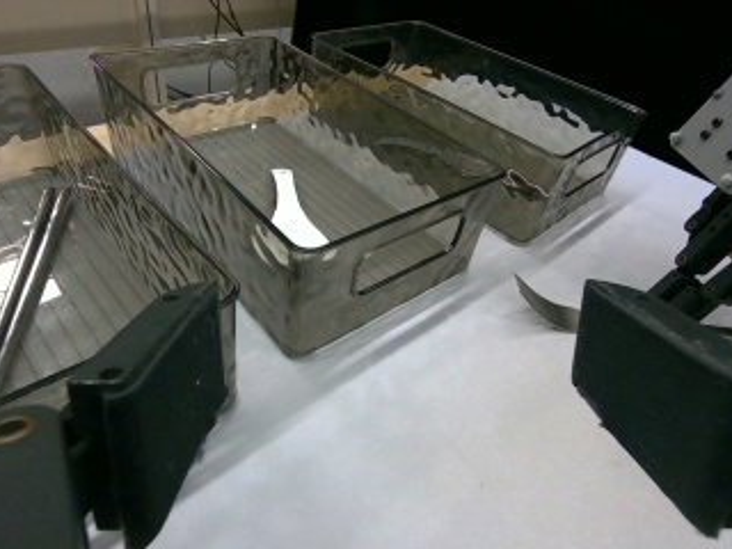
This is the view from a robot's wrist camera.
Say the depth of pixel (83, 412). The depth is 7 cm.
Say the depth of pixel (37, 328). The depth is 25 cm.
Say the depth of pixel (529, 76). The depth is 47 cm.
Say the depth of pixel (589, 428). The depth is 26 cm.
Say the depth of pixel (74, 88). The depth is 112 cm.
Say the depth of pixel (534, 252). The depth is 37 cm.
